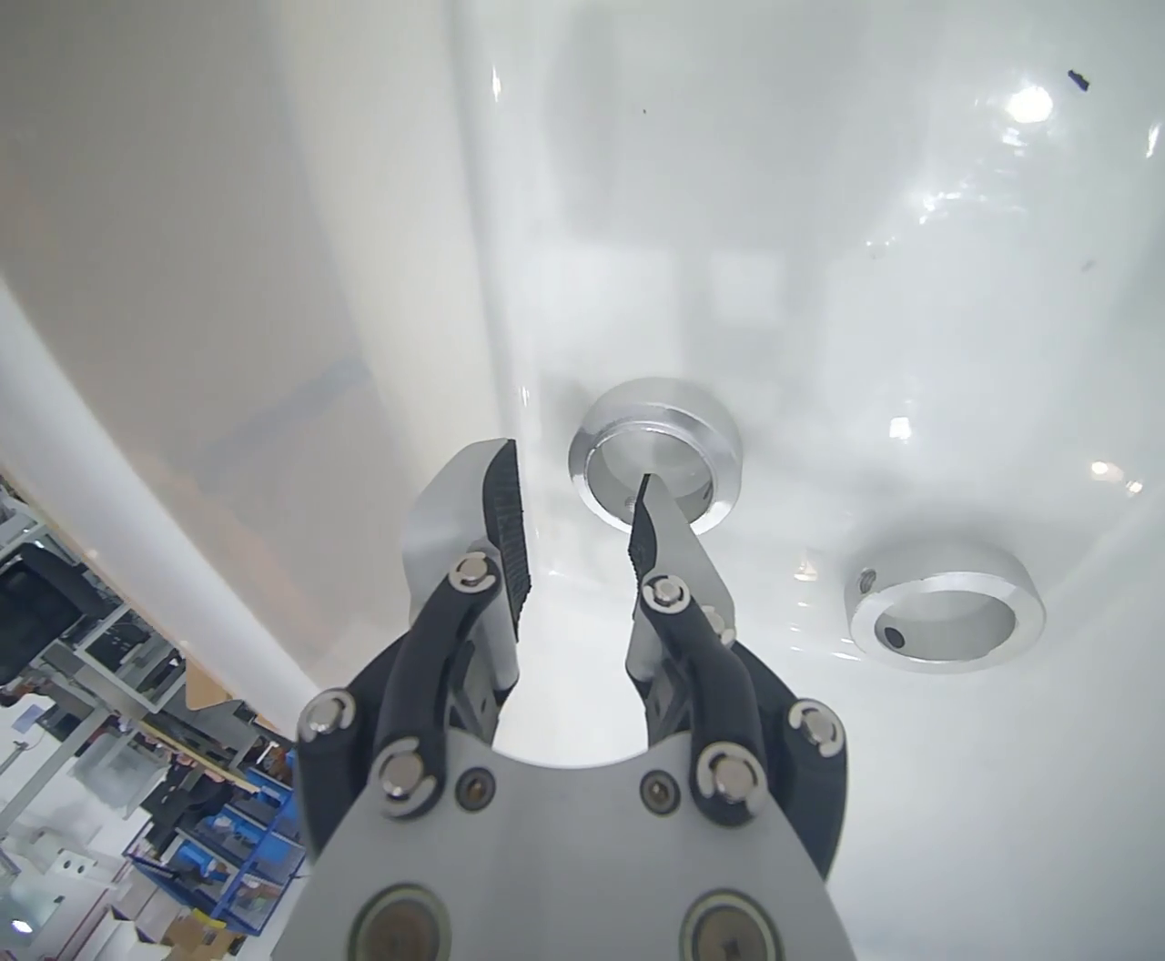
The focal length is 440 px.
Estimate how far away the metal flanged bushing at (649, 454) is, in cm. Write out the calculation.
Actual span: about 4.9 cm
Opposite edges: (569, 452), (742, 457)
Span in pixels = sqrt((742 - 569)^2 + (457 - 452)^2) = 173 px
Depth = focal length * actual span / span in pixels = 440 * 4.9 / 173 = 12.5 cm
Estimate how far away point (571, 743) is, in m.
0.318
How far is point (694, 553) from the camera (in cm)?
10.3
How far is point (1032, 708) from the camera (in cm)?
15.0
